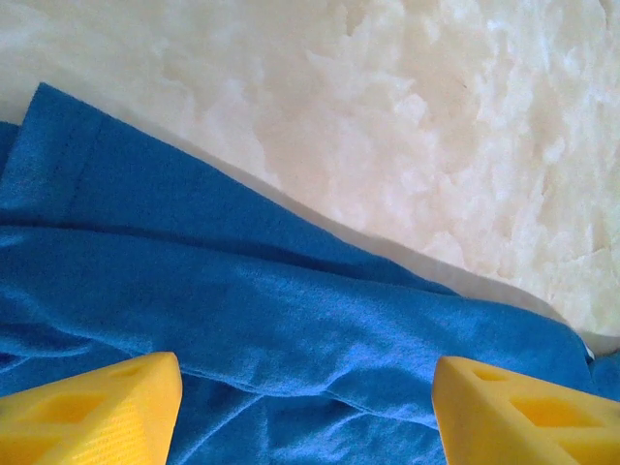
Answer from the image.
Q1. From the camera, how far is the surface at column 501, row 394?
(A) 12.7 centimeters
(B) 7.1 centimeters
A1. B

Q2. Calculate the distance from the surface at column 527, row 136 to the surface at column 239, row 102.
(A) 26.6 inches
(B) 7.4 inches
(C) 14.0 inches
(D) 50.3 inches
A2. B

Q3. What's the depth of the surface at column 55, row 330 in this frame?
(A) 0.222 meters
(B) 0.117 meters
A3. B

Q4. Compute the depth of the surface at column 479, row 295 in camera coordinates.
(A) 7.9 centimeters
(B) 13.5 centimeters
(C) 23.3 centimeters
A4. C

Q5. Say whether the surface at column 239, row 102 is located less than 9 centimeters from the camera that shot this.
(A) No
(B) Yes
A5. A

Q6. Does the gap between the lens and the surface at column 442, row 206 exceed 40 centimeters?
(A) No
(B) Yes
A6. A

